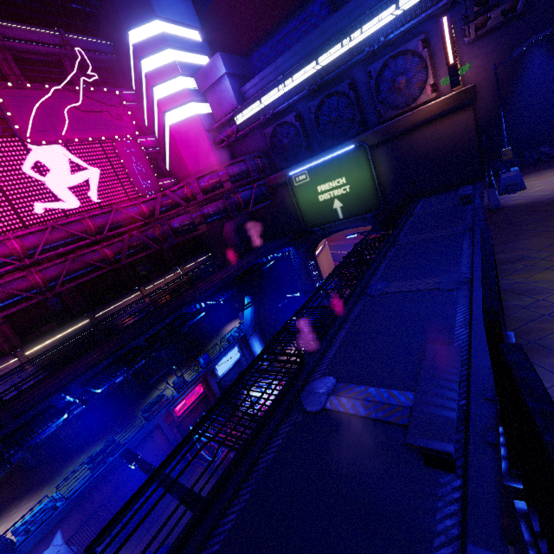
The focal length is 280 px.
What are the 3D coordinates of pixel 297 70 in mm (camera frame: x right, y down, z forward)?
(1647, -16711, 22422)

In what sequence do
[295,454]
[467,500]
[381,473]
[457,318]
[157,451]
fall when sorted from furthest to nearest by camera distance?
[157,451], [457,318], [295,454], [381,473], [467,500]

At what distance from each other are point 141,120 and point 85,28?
14909 mm

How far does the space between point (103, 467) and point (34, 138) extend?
25165 mm

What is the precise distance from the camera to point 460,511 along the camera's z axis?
11.4ft

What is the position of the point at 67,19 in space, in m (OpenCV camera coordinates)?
(-23.80, -29.20, 31.41)

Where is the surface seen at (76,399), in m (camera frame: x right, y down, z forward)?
(-7.97, 4.87, 11.02)

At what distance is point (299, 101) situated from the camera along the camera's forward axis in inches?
1009

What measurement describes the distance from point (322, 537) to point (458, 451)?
90.5 inches

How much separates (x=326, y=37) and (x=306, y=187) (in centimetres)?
1181

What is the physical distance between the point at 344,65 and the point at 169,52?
1866 cm

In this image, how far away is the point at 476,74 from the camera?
61.8 ft

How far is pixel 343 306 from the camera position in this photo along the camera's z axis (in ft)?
30.1

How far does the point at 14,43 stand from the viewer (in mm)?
22375

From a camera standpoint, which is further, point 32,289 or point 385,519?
point 32,289

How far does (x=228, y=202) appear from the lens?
23156 millimetres

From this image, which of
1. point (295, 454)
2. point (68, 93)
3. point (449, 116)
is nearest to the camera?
point (295, 454)

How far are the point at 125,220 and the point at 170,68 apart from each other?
1626 cm

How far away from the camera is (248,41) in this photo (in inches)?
1235

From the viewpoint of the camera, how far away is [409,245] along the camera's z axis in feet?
41.5

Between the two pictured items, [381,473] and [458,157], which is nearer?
[381,473]

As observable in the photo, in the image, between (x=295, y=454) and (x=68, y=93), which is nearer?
(x=295, y=454)

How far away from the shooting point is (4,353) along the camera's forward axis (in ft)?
66.1
